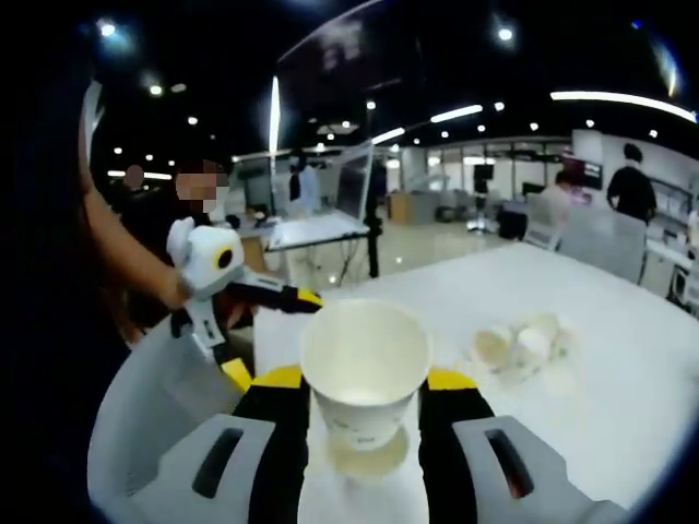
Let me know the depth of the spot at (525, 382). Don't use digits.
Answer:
twenty-five centimetres
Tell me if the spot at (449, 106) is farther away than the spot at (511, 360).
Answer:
yes
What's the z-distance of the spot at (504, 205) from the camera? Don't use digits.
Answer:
four hundred five centimetres
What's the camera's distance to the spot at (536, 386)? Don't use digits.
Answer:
twenty-four centimetres
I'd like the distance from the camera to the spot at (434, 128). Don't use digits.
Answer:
five hundred nine centimetres
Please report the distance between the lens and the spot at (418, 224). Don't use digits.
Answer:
five hundred twenty-seven centimetres
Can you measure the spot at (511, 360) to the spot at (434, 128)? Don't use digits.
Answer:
six hundred thirty-six centimetres
